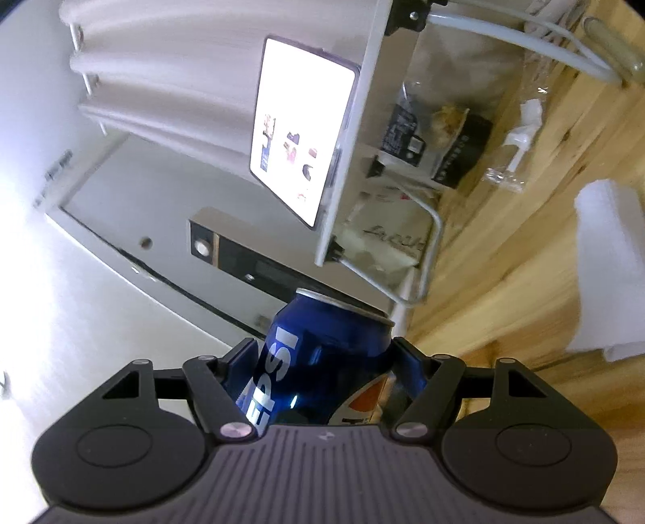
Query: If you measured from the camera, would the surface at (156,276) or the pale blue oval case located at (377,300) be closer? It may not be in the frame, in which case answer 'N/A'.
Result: N/A
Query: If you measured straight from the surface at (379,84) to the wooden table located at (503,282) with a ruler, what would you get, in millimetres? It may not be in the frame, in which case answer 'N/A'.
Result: 234
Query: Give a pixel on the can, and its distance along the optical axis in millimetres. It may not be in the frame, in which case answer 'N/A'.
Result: (322,354), 108 millimetres
